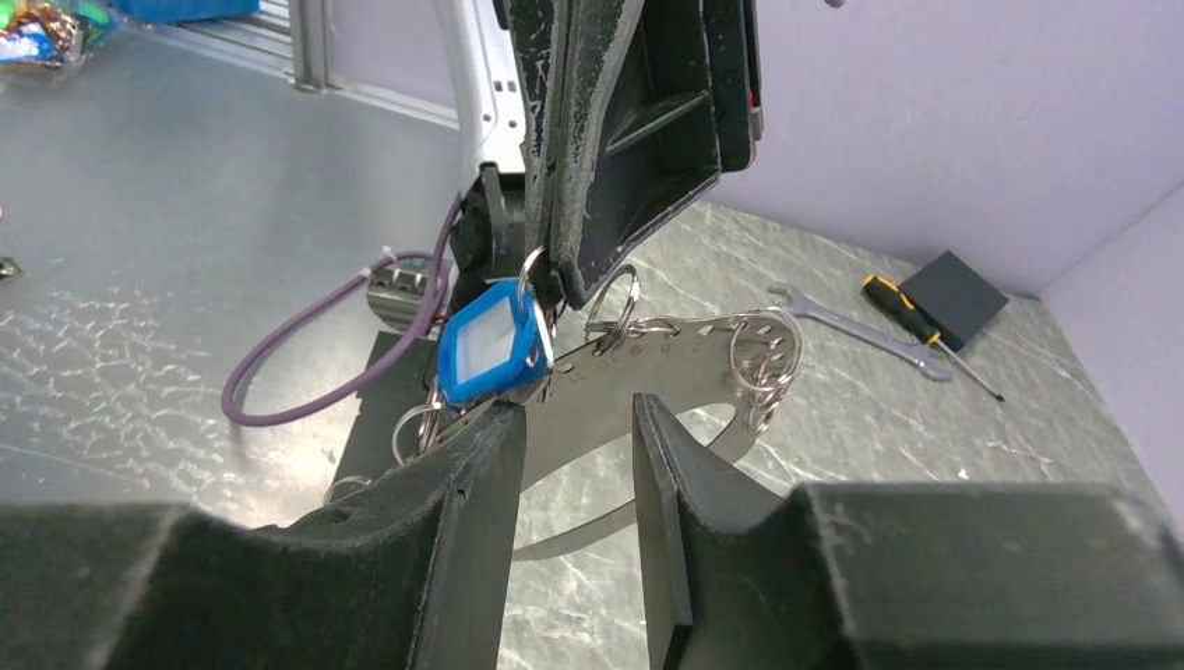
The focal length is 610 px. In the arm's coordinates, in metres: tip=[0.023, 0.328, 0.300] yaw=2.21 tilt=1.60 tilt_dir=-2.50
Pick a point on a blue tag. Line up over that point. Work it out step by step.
Blue tag: pixel (494, 342)
Spot straight below the gripper: below the picture
Offset right in the picture ≈ -0.024 m
Offset up in the picture ≈ -0.002 m
Picture right, in the arm's axes = (cos(yaw), sin(yaw)) = (cos(2.21), sin(2.21)) = (-0.597, 0.803)
Picture up, in the arm's axes = (-sin(yaw), cos(yaw)) = (-0.803, -0.597)
Move = offset right × picture right + offset up × picture up = -0.024 × (-0.597, 0.803) + (-0.002) × (-0.803, -0.597) = (0.016, -0.018) m
Goal = tip + move = (0.023, 0.328) + (0.016, -0.018) = (0.039, 0.310) m
Length of the move = √(0.016² + (-0.018)²) = 0.024 m
Lined up to begin with (within 0.02 m)? 0.024 ≥ 0.02, so no
